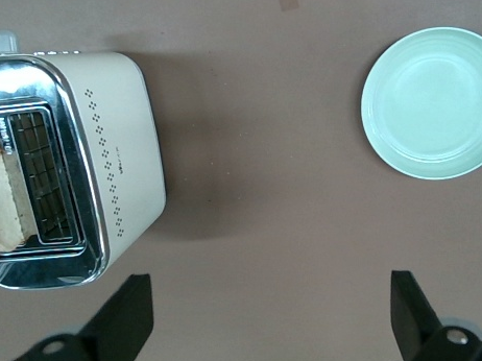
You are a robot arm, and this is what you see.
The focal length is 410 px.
To get the mint-green plate at (440, 97) over to the bread slice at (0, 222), would it have to go right or left in the image?

left

Does the toaster need to be pushed right or left to be horizontally centred in the photo?

right

Vertical direction only, in the image: which way is the bread slice from the mint-green plate at (440, 97), up or down?

down

